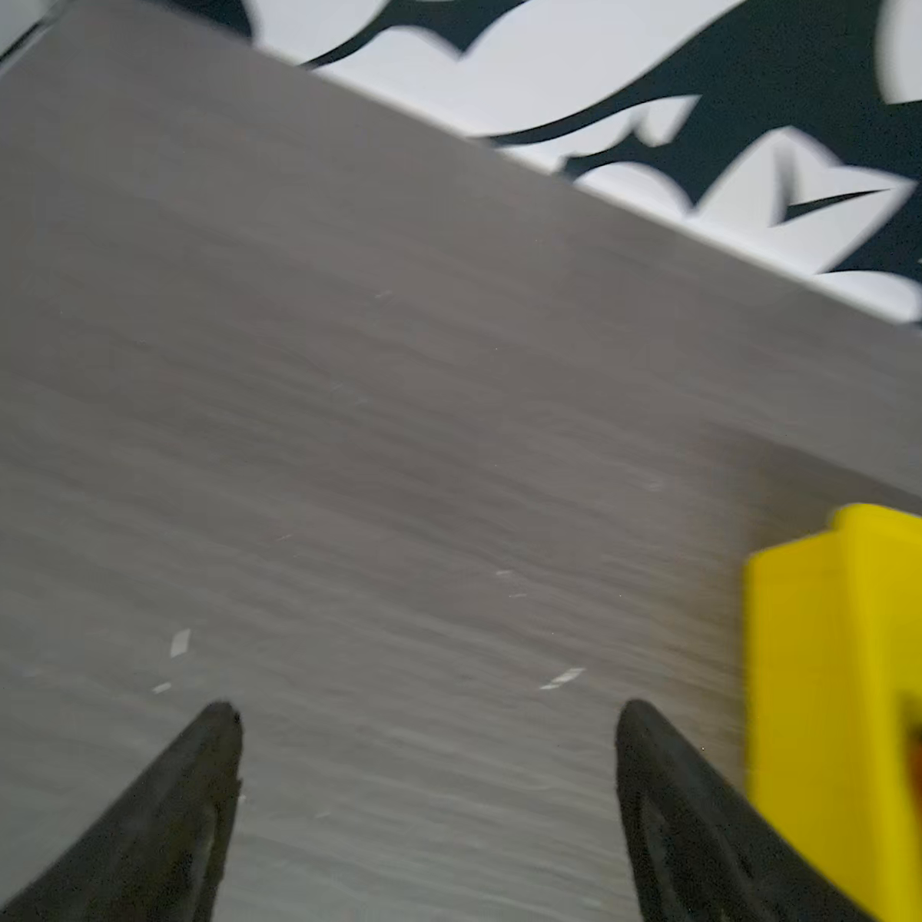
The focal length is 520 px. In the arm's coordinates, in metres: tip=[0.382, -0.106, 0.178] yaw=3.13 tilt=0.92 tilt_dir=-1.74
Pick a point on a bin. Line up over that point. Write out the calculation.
Bin: pixel (824, 638)
Going straight down, the gripper lands at: (324, 731)
Offset right in the image ~ 0.239 m
Offset up in the image ~ 0.037 m
Image right, in the arm's axes = (cos(yaw), sin(yaw)) = (cos(3.13), sin(3.13)) = (-1.000, 0.012)
Image up, in the arm's axes = (-sin(yaw), cos(yaw)) = (-0.012, -1.000)
Move = offset right * image right + offset up * image up = 0.239 * (-1.000, 0.012) + 0.037 * (-0.012, -1.000) = (-0.239, -0.034) m
Goal = tip + move = (0.382, -0.106) + (-0.239, -0.034) = (0.143, -0.140) m
Distance to move = sqrt((-0.239)**2 + (-0.034)**2) = 0.241 m
Lined up to begin with (within 0.02 m)? 0.241 >= 0.02, so no
